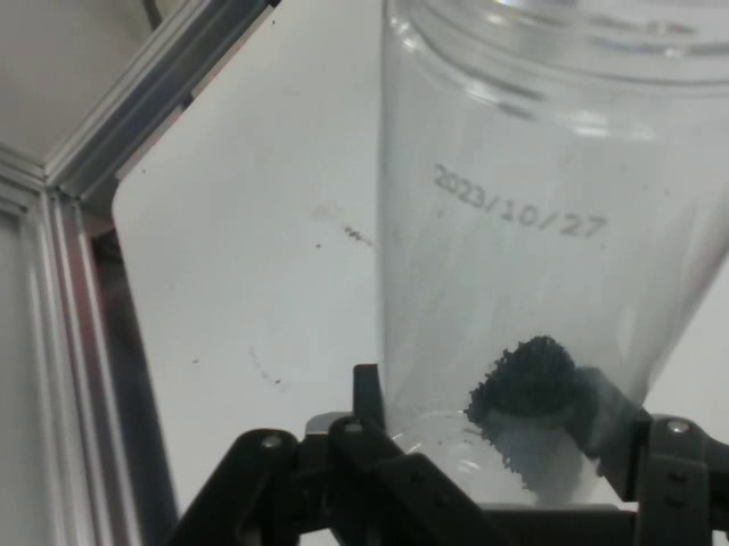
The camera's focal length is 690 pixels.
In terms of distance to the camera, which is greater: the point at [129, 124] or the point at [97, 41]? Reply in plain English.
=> Looks like the point at [97, 41].
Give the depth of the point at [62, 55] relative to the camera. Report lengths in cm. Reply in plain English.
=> 135.9 cm or so.
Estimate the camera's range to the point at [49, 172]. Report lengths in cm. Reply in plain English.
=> That's 90.1 cm.
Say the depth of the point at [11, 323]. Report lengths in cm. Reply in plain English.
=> 77.1 cm.
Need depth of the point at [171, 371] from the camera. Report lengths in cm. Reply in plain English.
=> I'd say 55.0 cm.
